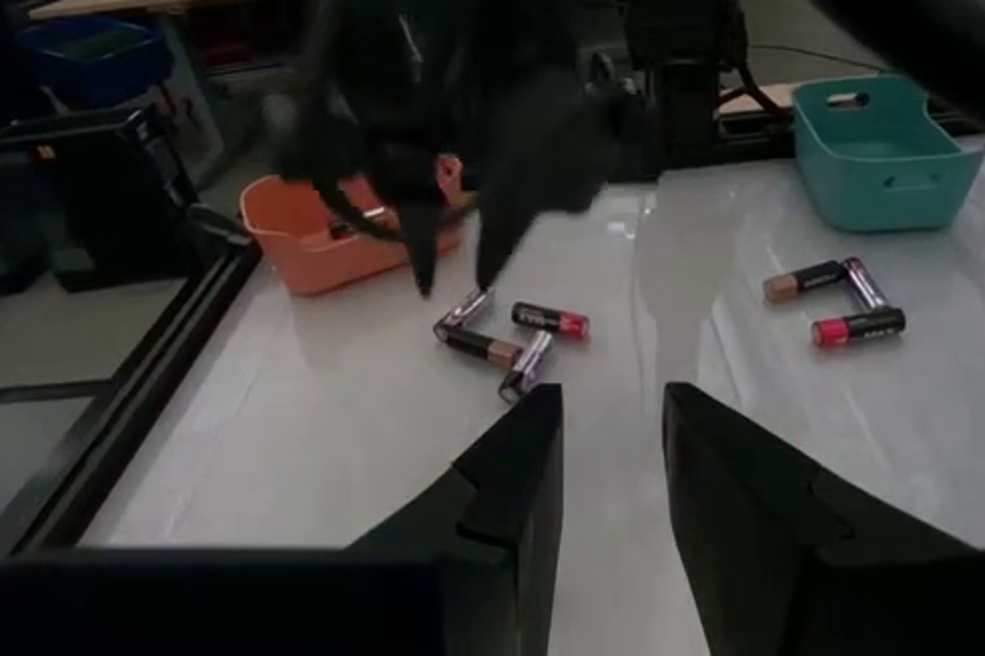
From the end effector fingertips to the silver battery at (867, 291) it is 12.9 inches.
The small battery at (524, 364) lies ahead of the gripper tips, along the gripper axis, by 9.3 inches.
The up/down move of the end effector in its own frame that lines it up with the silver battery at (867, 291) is 2.8 inches down.
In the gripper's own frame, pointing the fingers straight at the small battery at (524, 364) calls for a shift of 1.0 inches left and 4.1 inches down.
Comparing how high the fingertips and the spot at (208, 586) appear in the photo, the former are higher.
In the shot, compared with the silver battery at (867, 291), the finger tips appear lower.
